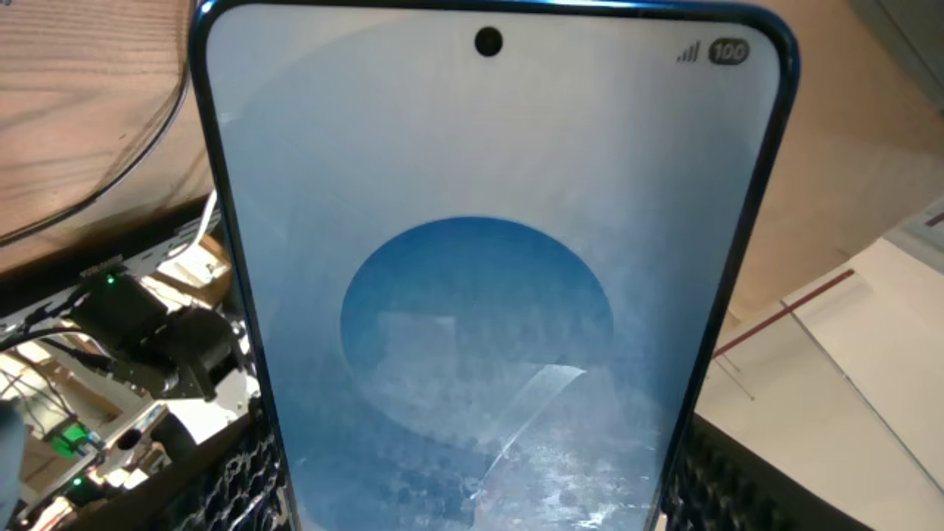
> how far to strafe and how far to raise or lower to aim at the phone at (x=493, y=160)
(1) 0.4 cm right, 5.6 cm down
(2) 0.4 cm right, 5.6 cm up
2
